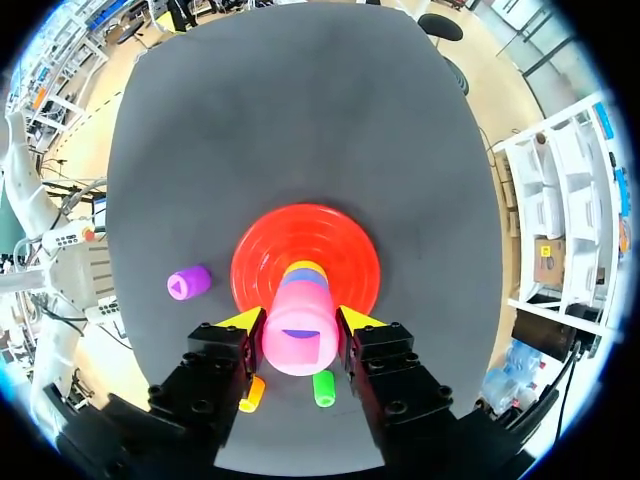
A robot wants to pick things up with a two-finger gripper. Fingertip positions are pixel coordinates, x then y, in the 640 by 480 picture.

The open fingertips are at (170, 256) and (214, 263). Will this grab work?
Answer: No

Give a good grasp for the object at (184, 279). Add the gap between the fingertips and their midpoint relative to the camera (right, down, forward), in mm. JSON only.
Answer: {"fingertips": [[184, 262], [200, 302]], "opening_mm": 53, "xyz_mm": [-139, 59, 222]}

